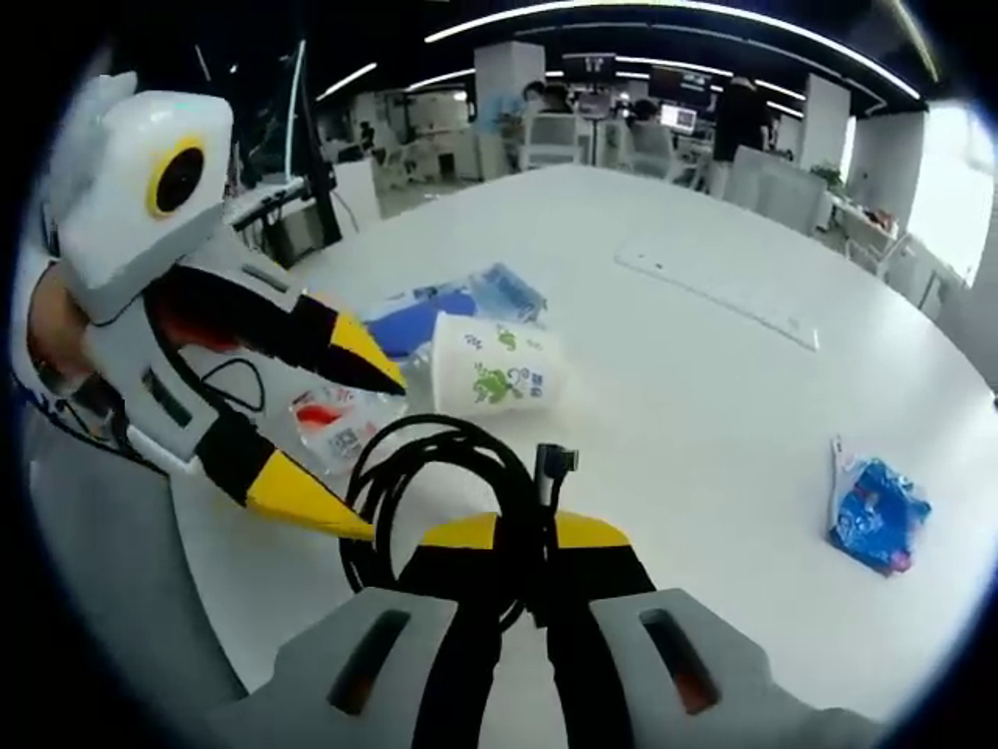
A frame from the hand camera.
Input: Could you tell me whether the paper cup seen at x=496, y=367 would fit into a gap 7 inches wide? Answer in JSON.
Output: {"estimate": true}
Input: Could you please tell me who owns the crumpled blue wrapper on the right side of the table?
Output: I'm sorry, but the photo can't show who owns the wrapper.
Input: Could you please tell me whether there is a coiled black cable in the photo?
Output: Yes, a coiled black cable is held by the gripper at the bottom of the photo.
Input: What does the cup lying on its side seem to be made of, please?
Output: The cup seems to be made of paper.
